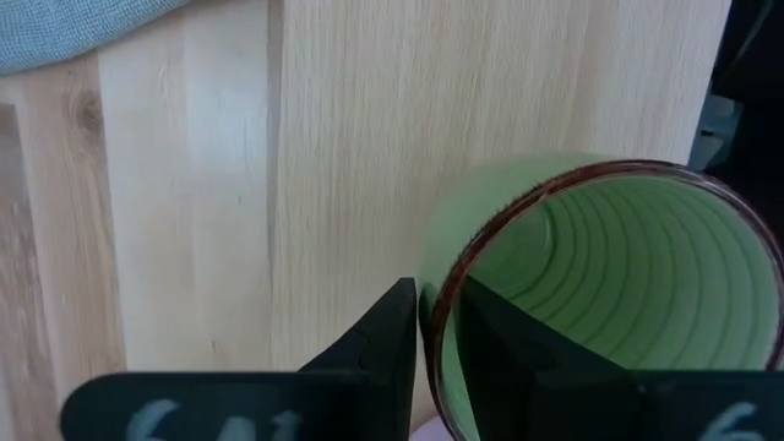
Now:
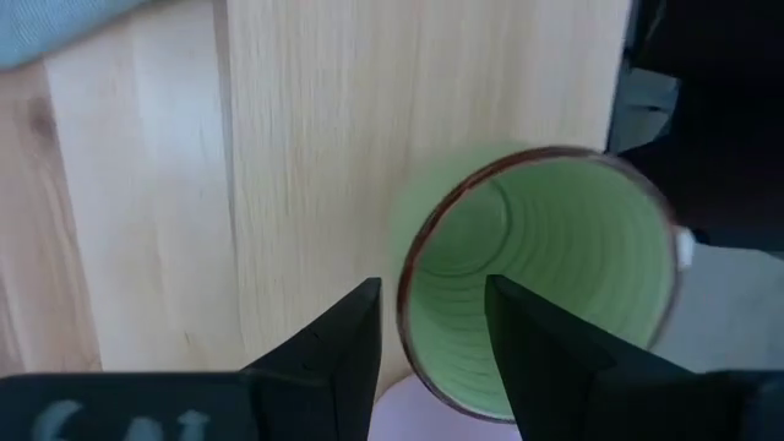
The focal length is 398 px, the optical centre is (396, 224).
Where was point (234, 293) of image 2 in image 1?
[267, 305]
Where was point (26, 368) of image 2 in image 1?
[54, 369]
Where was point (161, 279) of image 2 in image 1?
[193, 285]
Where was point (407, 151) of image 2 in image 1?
[464, 160]
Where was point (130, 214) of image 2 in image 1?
[167, 216]
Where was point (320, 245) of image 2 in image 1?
[363, 258]
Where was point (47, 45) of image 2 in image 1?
[101, 40]
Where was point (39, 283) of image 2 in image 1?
[74, 281]
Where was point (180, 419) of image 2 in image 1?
on the gripper
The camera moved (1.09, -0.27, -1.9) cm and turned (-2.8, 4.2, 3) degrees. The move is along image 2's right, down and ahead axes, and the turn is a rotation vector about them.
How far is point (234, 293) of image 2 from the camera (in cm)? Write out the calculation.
Match in image 1: (267, 305)
Lens distortion: small
Without the rotation = (267, 305) rotated by (2.8, -4.2, -3) degrees = (239, 294)
Disparity in x = 239 - 234 = 5 px, too small to triangulate
Depth by eye ≈ 25.7 cm
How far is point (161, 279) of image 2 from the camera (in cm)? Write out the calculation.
Match in image 1: (193, 285)
Lens distortion: small
Without the rotation = (193, 285) rotated by (2.8, -4.2, -3) degrees = (160, 279)
Disparity in x = 160 - 161 = -1 px, too small to triangulate
Depth by eye ≈ 24.8 cm
